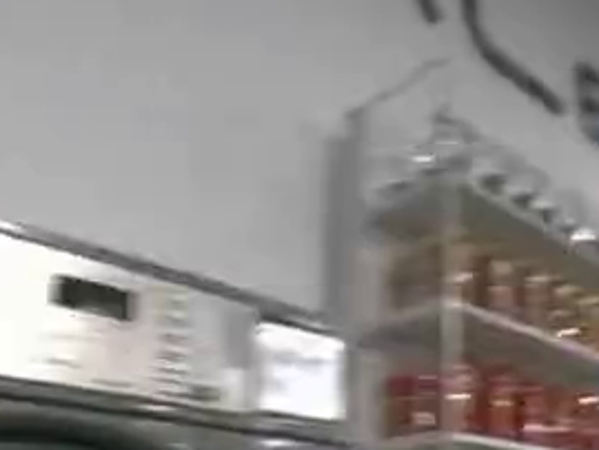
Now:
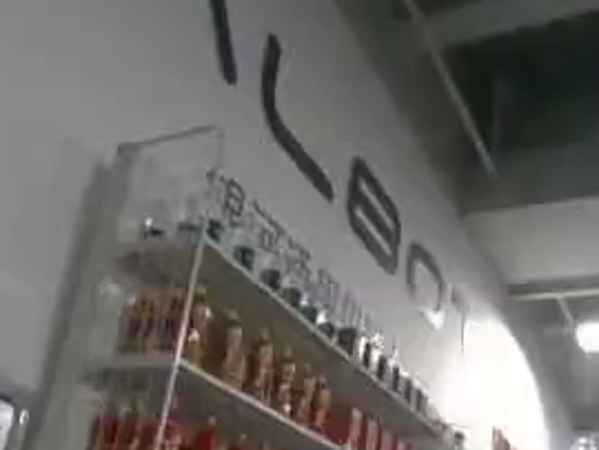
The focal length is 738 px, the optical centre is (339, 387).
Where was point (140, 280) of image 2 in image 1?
[392, 239]
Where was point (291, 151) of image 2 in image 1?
[510, 74]
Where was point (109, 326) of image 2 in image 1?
[373, 290]
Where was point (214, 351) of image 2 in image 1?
[482, 288]
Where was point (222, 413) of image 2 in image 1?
[507, 348]
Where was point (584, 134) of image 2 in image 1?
out of view
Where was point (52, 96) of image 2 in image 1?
[278, 86]
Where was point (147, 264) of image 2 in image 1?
[396, 221]
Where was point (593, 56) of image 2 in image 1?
out of view
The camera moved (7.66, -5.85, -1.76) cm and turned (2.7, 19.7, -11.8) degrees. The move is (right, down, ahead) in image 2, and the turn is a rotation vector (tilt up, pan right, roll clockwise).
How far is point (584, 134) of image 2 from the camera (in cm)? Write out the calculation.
In image 1: out of view, so can't triangulate
Estimated depth: about 491.7 cm
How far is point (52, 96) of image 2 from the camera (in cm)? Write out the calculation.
In image 1: (278, 86)
Lens distortion: small
With the camera's turn undone = (278, 86) rotated by (-2.7, -19.7, 11.8) degrees = (76, 71)
Disparity in y = 71 - 96 = -25 px
Pixels from centre = 71 - 387 = -316 px
Depth = (focal length * move down - pixels from centre * move ahead) / disparity = (738 * (-5.85) - (-316) * (-1.76)) / (-25) = (-4317.3 - 556.16) / (-25) = -4873.46 / (-25) = 194.9 cm
